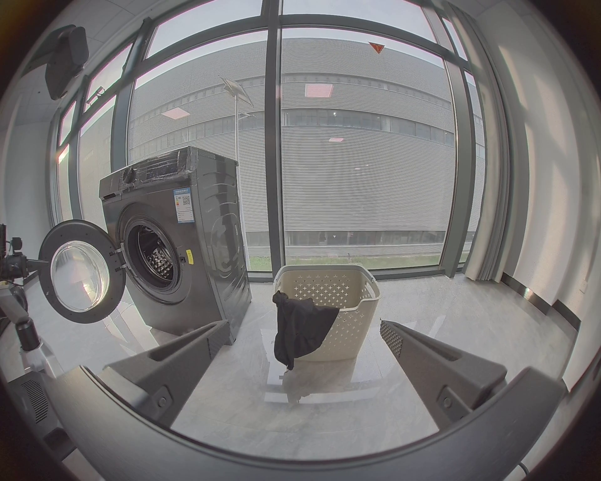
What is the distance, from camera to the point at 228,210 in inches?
27.67

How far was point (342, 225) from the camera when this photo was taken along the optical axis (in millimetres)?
1127

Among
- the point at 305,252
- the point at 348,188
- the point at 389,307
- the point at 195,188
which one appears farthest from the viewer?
the point at 305,252

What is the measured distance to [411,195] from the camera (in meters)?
1.05

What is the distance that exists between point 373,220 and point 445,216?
700 millimetres

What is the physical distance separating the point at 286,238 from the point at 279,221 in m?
0.19

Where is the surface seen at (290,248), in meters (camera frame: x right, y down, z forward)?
(-0.080, 0.059, 1.192)

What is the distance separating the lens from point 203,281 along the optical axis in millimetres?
535

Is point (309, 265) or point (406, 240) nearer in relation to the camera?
point (309, 265)

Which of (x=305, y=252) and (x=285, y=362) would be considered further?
(x=305, y=252)

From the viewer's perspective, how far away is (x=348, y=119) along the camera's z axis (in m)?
0.89

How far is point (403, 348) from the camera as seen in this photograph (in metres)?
0.07

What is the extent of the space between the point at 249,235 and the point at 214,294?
651 millimetres

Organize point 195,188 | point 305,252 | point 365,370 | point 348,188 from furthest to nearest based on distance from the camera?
point 305,252 → point 348,188 → point 365,370 → point 195,188

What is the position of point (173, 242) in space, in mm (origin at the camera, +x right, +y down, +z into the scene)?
(-462, 9, 498)

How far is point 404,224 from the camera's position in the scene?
1.12 metres

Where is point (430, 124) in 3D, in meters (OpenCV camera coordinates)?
(0.988, -0.876, 0.857)

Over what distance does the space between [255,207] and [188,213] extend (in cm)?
65.8

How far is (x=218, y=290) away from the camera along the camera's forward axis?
0.59 metres

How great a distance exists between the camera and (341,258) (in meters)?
1.22

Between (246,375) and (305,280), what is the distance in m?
0.49

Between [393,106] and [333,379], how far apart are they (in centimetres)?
161.2

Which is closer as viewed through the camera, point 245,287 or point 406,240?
point 245,287
